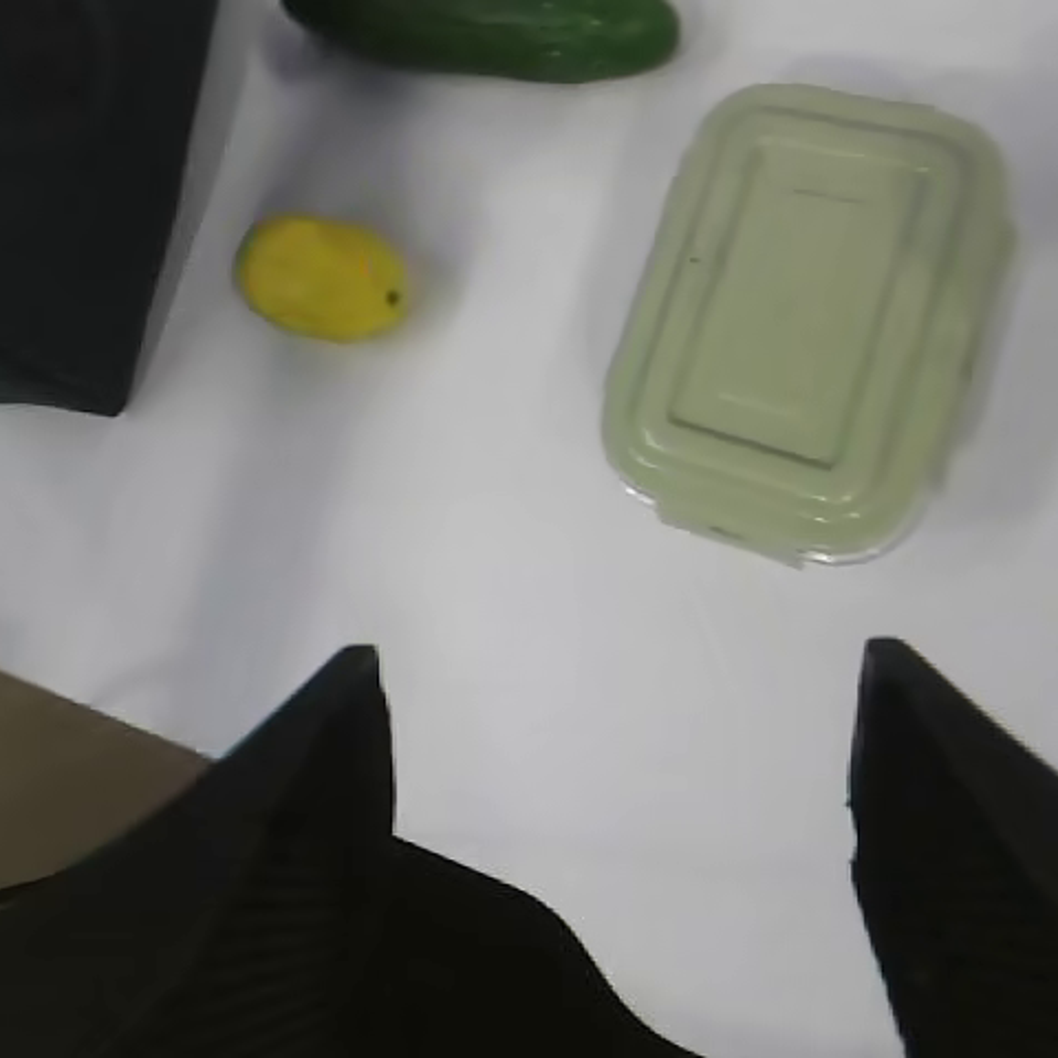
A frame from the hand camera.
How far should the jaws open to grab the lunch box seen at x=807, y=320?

It measures about 11 cm.

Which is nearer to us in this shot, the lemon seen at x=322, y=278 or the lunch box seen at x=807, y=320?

The lunch box is nearer the lens.

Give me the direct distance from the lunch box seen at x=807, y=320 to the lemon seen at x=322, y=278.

I get 18 cm.

